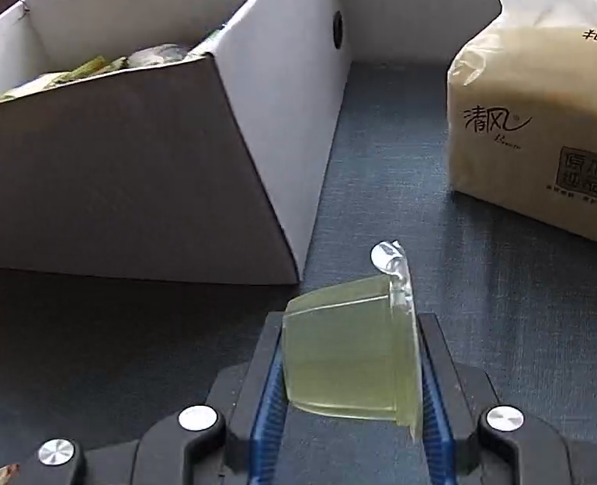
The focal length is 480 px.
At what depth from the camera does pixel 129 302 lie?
9.64 inches

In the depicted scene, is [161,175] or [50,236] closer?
[161,175]

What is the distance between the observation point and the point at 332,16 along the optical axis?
289mm

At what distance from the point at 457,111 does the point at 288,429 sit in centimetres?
15.1

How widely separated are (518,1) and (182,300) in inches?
8.59

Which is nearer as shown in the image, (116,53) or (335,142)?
(335,142)

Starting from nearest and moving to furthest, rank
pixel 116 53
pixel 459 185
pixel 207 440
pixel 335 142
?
pixel 207 440 < pixel 459 185 < pixel 335 142 < pixel 116 53

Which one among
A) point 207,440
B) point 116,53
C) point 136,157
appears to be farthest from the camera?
point 116,53

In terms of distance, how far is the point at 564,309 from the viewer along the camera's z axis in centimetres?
18.0

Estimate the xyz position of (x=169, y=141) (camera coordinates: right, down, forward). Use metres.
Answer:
(-0.048, -0.037, 0.170)

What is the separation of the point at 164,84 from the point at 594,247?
0.20 meters

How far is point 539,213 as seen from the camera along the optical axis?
0.665 ft

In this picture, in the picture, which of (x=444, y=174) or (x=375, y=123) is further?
(x=375, y=123)

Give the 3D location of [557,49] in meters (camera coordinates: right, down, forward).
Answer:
(0.106, -0.079, 0.164)

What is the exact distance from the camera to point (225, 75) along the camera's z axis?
0.15 m

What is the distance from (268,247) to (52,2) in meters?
0.33

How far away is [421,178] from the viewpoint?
0.823 ft

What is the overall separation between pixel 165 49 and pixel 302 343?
270 mm

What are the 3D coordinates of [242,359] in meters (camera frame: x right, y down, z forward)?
(-0.025, 0.052, 0.207)

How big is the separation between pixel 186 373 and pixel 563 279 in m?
0.17

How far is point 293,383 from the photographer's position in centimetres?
11.2

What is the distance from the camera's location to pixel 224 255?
0.22m

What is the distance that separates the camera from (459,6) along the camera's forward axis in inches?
11.38
